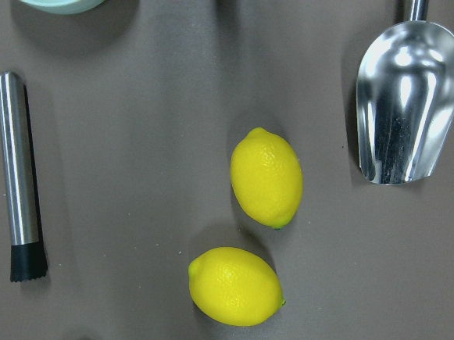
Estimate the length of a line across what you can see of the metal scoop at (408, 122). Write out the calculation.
True span ≈ 14.7 cm
Edge pixels: (408, 20), (408, 181)
Span in the image = 181 - 20 = 161 px
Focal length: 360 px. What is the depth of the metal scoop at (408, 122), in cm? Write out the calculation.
Distance from the camera = focal length · true span / span in the image = 360 · 14.7 / 161 = 32.9 cm
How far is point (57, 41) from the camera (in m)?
0.374
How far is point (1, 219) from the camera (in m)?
0.373
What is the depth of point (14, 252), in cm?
34.8
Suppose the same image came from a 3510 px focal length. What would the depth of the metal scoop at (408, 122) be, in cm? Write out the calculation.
Distance from the camera = focal length · true span / span in the image = 3510 · 14.7 / 161 = 320.5 cm
